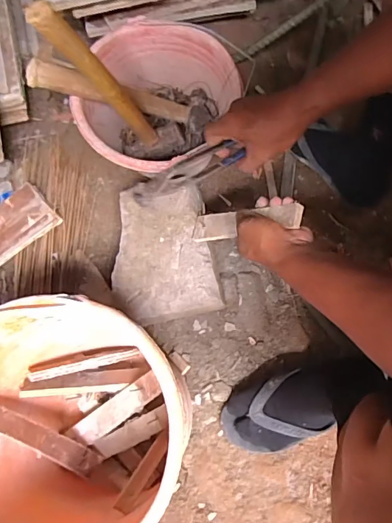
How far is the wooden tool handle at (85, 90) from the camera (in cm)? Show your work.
Endpoints: (25, 70), (190, 112)
True size ≈ 26.2 cm
Size in pixels = sqrt((190 - 25)^2 + (112 - 70)^2) = 170 px
Focal length ≈ 430 px
Depth = focal length * true size / size in pixels = 430 * 26.2 / 170 = 66.3 cm
